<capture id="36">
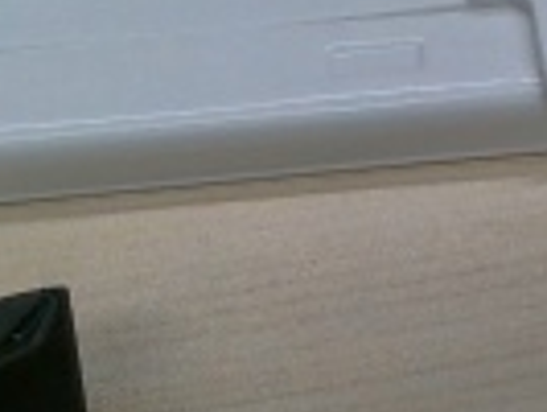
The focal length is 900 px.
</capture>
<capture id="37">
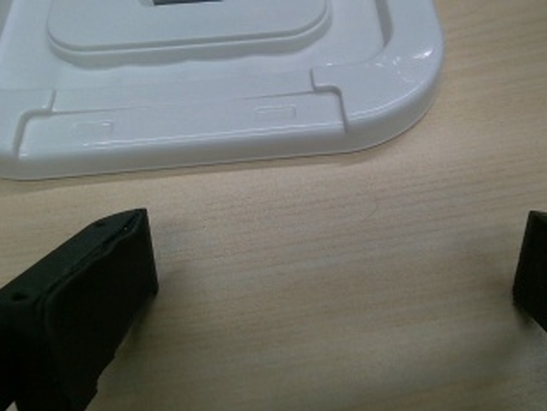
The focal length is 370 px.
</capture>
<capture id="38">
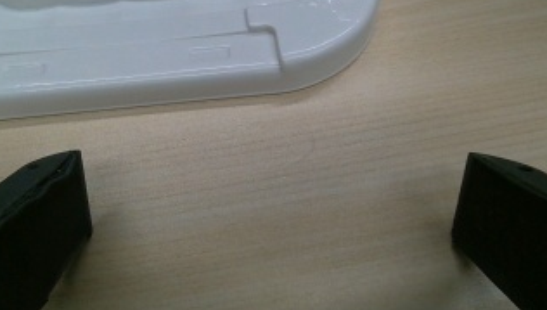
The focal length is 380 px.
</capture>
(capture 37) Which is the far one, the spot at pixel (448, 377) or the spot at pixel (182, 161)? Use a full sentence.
Depth comparison of the spot at pixel (448, 377) and the spot at pixel (182, 161): the farther is the spot at pixel (182, 161).
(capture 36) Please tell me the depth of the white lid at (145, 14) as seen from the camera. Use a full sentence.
In camera coordinates, the white lid at (145, 14) has a depth of 12.5cm.
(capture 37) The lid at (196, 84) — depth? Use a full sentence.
The scene depth at the lid at (196, 84) is 12.2cm.
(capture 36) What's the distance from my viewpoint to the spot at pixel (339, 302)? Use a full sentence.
Seen from the camera, the spot at pixel (339, 302) lies at a depth of 11.0cm.
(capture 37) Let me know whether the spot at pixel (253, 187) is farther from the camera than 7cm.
Yep
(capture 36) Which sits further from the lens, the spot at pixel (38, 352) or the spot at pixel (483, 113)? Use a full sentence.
Between the spot at pixel (483, 113) and the spot at pixel (38, 352), the one lying at greater depth is the spot at pixel (483, 113).
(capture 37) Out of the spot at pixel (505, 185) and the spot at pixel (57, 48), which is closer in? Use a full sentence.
Of the spot at pixel (505, 185) and the spot at pixel (57, 48), the lower depth value goes to the spot at pixel (505, 185).
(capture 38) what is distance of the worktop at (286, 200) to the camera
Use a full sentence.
Measured from the camera, the worktop at (286, 200) is 10.6cm away.
